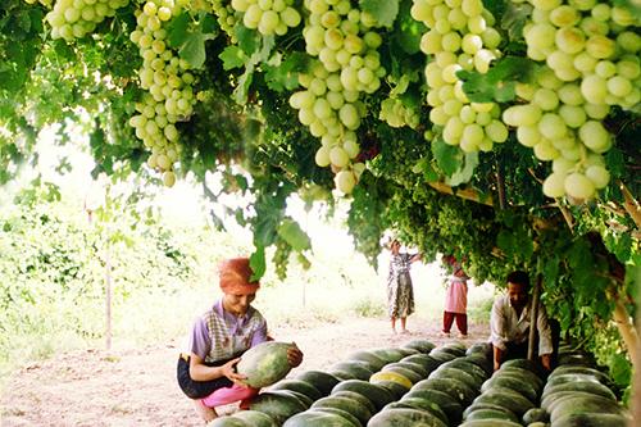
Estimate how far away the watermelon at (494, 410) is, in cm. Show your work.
Opposite edges: (463, 416), (519, 418)
Real span ≈ 28.0 cm
Span in pixels = sqrt((519 - 463)^2 + (418 - 416)^2) = 56 px
Focal length ≈ 680 px
Depth = focal length * real span / span in pixels = 680 * 28.0 / 56 = 340.0 cm
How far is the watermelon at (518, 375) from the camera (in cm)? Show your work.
Opposite edges: (494, 373), (542, 386)
Real span ≈ 31.6 cm
Span in pixels = sqrt((542 - 494)^2 + (386 - 373)^2) = 50 px
Depth = focal length * real span / span in pixels = 680 * 31.6 / 50 = 429.8 cm
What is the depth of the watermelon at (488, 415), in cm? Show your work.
Opposite edges: (464, 415), (517, 417)
Real span ≈ 25.2 cm
Span in pixels = sqrt((517 - 464)^2 + (417 - 415)^2) = 53 px
Depth = focal length * real span / span in pixels = 680 * 25.2 / 53 = 323.3 cm
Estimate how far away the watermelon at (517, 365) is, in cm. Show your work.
Opposite edges: (501, 365), (538, 371)
Real span ≈ 26.0 cm
Span in pixels = sqrt((538 - 501)^2 + (371 - 365)^2) = 37 px
Depth = focal length * real span / span in pixels = 680 * 26.0 / 37 = 477.8 cm
